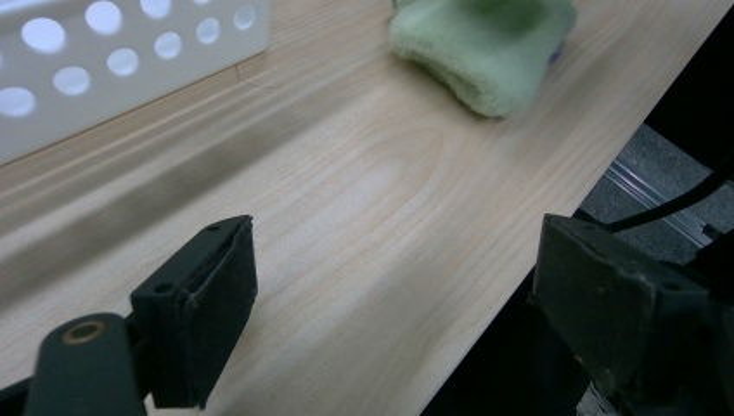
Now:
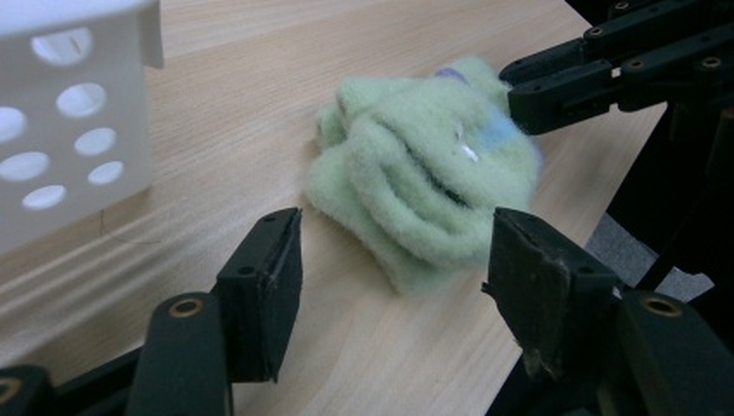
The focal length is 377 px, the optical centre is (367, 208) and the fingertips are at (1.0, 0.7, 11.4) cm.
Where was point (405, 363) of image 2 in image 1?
[494, 173]
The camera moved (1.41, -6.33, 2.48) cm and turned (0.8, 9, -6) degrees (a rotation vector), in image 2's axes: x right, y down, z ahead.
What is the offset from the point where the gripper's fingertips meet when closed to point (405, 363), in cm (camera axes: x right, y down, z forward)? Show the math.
In image 1: (494, 173)
Lens distortion: small
Without the rotation = (494, 173) rotated by (-0.8, -9, 6) degrees = (433, 189)
Disparity in y = 189 - 363 = -174 px
Pixels from centre = 189 - 208 = -19 px
Depth = (focal length * move down - pixels from centre * move ahead) / disparity = (377 * (-6.33) - (-19) * 2.48) / (-174) = (-2386.41 - (-47.12)) / (-174) = -2339.29 / (-174) = 13.4 cm
Right of the camera = (x - centre x) * depth / focal length = (405 - 367) * 13.4 / 377 = 1.4 cm
Down from the camera = (y - centre y) * depth / focal length = (363 - 208) * 13.4 / 377 = 5.5 cm
From the fingertips = (right, down, depth) - fingertips = (1.4, 5.5, 13.4) - (1.0, 0.7, 11.4) = (0.4, 4.8, 2.0) cm
Between the fingers? no
